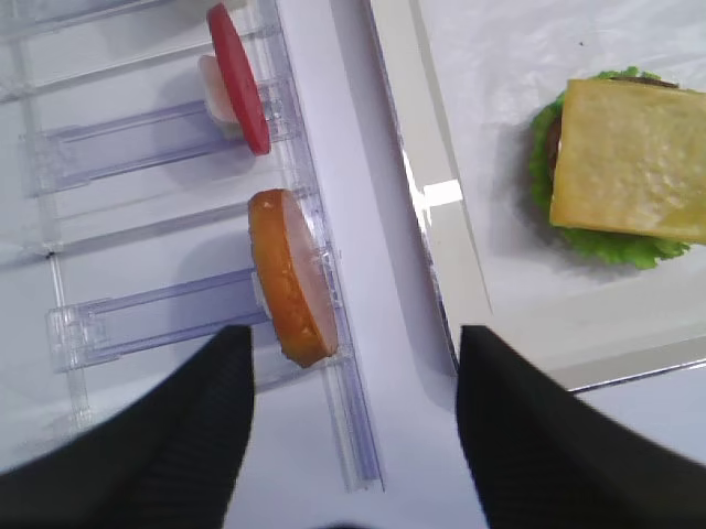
Give the 3D distance separating the surface at <160, 310> and the surface at <621, 385>.
Answer: 0.29 meters
Estimate the distance between the camera and the surface at <599, 381>.
Answer: 0.33 meters
If you measured straight from the surface at <83, 488> to the surface at <650, 196> with a ruler, what would you get?
Answer: 0.30 meters
Where along the depth axis is the surface at <83, 488>, counting from the camera?
Answer: 0.06 meters
distance camera the surface at <621, 385>
Answer: 0.33 meters
please estimate depth for the surface at <650, 196>
Answer: 0.29 meters
Is the surface at <160, 310> at less than 0.2 meters from the camera?
Answer: no
